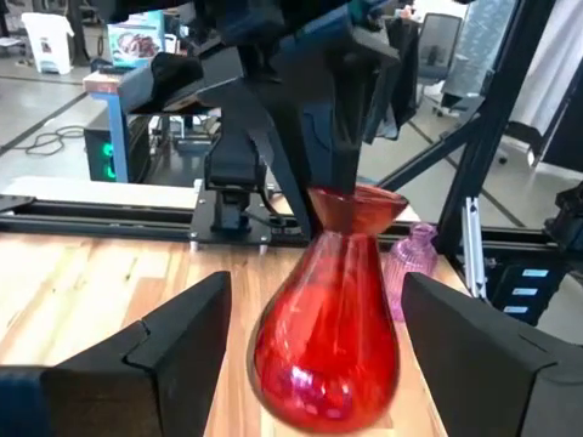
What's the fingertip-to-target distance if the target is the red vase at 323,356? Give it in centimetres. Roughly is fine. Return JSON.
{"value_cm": 5}

